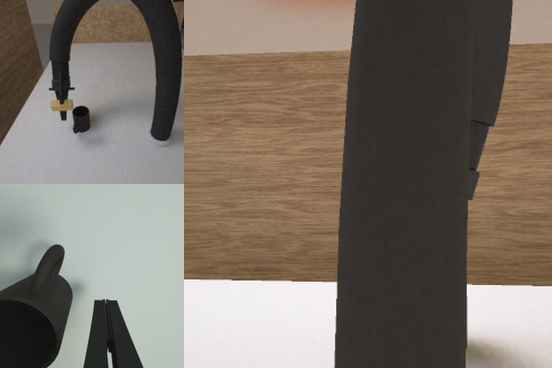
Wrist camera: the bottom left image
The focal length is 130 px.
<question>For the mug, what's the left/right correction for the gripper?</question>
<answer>left: 3.5in</answer>
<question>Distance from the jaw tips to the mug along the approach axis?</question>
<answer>0.4in</answer>
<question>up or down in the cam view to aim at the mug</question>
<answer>down</answer>
